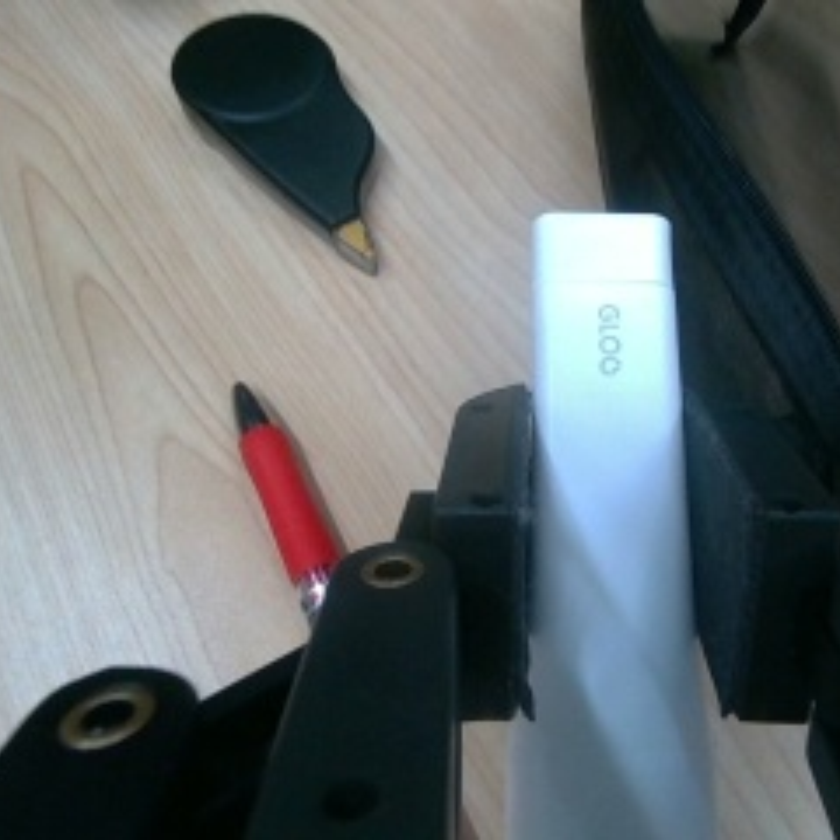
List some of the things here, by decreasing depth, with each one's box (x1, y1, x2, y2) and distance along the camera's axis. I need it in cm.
- black teardrop-shaped tool: [172, 14, 378, 273]; 22.9 cm
- red pen: [234, 382, 340, 623]; 16.7 cm

